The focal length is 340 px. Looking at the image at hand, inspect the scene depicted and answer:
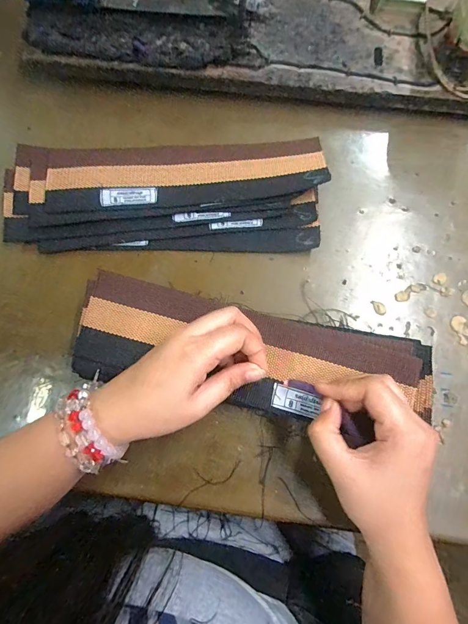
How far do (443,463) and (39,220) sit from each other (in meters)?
0.439

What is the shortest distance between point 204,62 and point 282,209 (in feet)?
0.583

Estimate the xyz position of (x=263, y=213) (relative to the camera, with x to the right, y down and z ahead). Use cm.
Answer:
(2.9, -9.8, 34.0)

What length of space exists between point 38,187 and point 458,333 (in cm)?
43.1

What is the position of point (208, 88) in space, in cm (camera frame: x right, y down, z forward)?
(-2.8, -23.8, 36.7)

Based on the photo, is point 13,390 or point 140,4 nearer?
point 13,390

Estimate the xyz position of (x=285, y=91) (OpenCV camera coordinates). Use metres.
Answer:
(0.054, -0.232, 0.362)

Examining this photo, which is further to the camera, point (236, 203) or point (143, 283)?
point (236, 203)

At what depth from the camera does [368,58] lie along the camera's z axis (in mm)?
361

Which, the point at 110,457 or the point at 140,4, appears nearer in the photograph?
the point at 110,457

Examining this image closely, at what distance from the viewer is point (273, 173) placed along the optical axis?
343mm

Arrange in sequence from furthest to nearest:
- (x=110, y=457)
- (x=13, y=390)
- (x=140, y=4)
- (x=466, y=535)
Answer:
1. (x=140, y=4)
2. (x=13, y=390)
3. (x=466, y=535)
4. (x=110, y=457)

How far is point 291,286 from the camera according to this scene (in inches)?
13.06

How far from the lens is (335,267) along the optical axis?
1.100ft

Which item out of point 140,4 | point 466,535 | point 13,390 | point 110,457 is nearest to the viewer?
point 110,457

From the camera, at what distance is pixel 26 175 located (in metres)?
0.354

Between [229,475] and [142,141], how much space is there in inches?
13.89

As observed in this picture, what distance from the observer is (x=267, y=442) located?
297mm

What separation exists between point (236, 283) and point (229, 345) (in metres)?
0.110

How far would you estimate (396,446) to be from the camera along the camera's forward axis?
0.692ft

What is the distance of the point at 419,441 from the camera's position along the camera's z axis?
8.25 inches

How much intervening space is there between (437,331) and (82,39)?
1.520 ft

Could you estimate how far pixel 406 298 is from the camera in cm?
32.5
